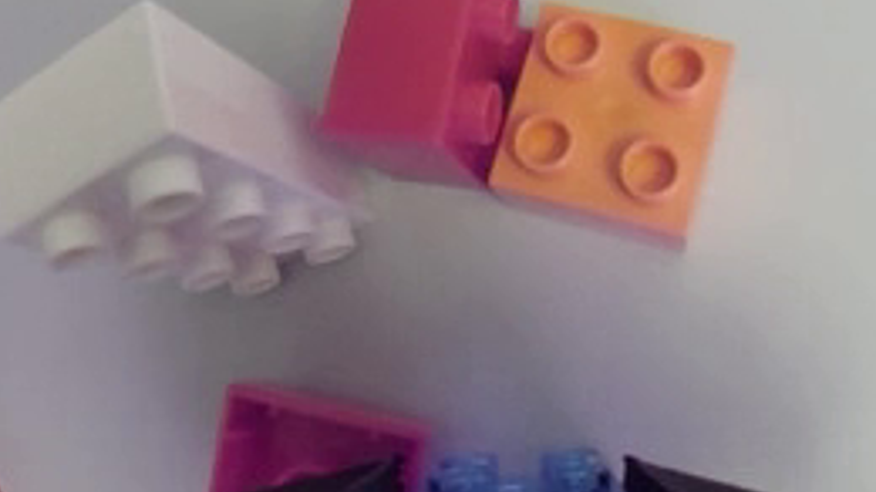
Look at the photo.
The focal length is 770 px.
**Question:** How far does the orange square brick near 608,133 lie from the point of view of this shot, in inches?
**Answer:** Roughly 4.4in.

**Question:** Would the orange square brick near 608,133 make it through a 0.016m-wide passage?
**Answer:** No.

